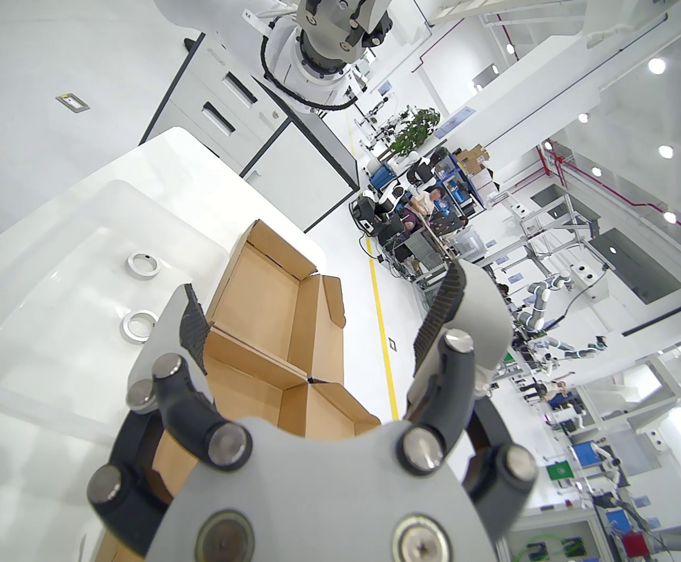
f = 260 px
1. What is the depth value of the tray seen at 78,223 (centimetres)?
34.6 centimetres.
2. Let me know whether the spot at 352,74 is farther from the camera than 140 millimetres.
Yes.
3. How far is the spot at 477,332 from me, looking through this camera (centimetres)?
8.4 centimetres.
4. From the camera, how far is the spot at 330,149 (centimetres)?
98.8 centimetres.
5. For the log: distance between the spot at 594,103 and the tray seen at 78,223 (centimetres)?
640.2 centimetres.
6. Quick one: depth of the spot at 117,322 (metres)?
0.344 metres.
